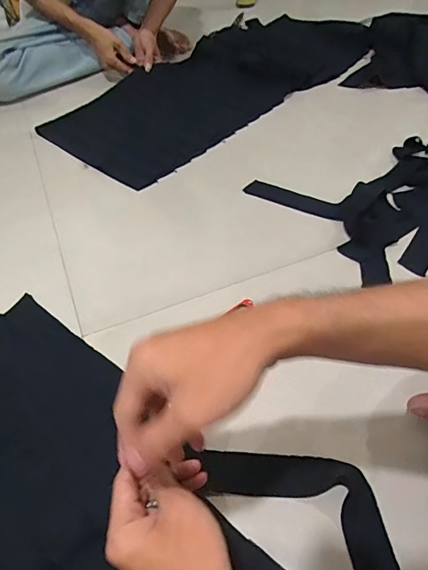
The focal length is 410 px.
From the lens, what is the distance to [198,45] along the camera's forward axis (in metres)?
1.13

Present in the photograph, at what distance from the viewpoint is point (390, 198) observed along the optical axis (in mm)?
735

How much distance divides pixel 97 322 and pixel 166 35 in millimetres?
938

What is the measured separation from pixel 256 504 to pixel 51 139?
0.84 m

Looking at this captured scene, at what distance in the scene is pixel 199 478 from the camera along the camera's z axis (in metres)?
0.34

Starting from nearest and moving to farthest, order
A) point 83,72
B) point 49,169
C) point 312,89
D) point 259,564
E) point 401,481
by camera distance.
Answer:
point 259,564
point 401,481
point 49,169
point 312,89
point 83,72

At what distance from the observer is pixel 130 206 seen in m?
0.75

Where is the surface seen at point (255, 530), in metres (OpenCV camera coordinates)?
(0.041, 0.244, 0.408)

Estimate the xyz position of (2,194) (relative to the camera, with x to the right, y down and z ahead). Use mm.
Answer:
(-423, -181, 823)

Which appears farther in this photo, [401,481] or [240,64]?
[240,64]

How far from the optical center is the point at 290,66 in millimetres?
1057

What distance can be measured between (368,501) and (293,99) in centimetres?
87.3

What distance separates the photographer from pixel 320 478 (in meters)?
0.44

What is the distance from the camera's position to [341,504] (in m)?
0.42

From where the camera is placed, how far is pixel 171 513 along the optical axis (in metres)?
0.30

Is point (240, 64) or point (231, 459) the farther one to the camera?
point (240, 64)

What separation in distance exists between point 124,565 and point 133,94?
1.01m

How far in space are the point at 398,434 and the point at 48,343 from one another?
0.46 m

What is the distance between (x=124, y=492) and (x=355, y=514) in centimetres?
24.6

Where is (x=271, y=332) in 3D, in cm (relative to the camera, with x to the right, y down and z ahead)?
(3.5, 2.8, 24.7)

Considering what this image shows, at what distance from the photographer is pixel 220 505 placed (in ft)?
1.39

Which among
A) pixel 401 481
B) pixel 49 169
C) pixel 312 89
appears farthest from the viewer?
pixel 312 89

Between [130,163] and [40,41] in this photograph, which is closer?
[130,163]
